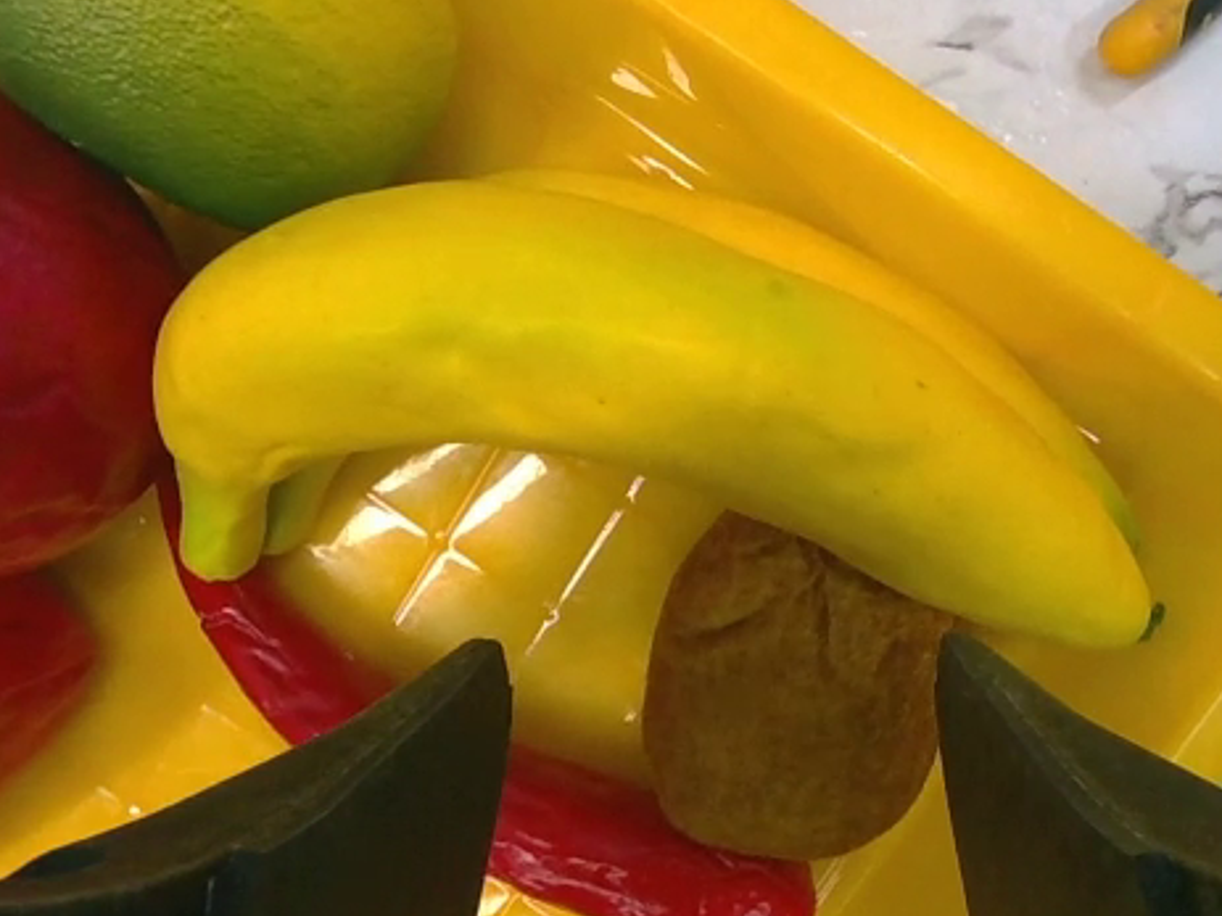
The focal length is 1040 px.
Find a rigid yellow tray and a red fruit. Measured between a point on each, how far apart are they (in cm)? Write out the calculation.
Rigid yellow tray: at (624, 48), depth ≈ 15.6 cm
Red fruit: at (48, 278), depth ≈ 14.0 cm
Difference in the image plane ≈ 8.6 cm
Depth difference = 15.6 − 14.0 = 1.6 cm
Straight-line distance = √(difference in the image plane² + depth difference²) = √(8.6² + 1.6²) = 8.7 cm
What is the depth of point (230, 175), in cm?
14.6
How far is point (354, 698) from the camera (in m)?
0.191
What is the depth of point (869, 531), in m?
0.143
